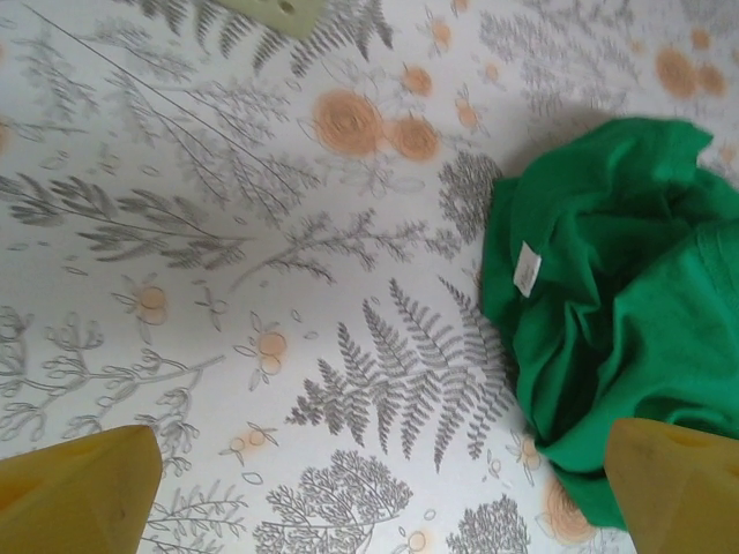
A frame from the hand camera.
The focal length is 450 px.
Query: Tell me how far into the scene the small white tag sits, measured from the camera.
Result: 22.8 centimetres
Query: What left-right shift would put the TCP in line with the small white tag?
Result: 7.7 centimetres right
